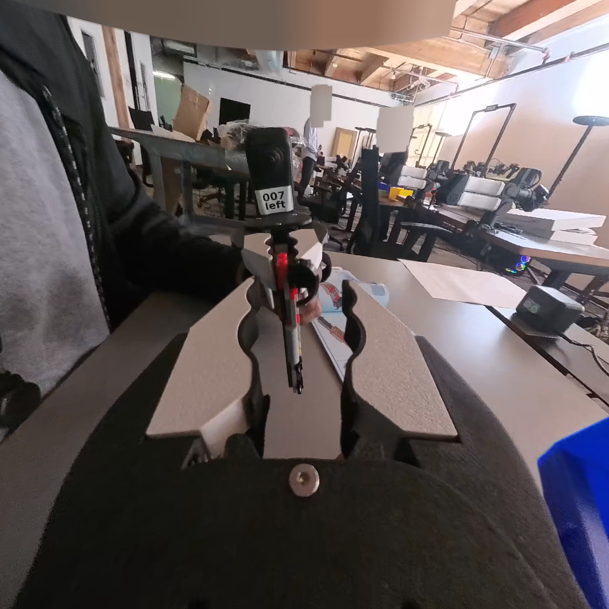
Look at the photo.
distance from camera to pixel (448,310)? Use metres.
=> 0.46
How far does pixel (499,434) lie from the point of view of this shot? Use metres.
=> 0.06
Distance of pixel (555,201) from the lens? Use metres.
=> 3.62
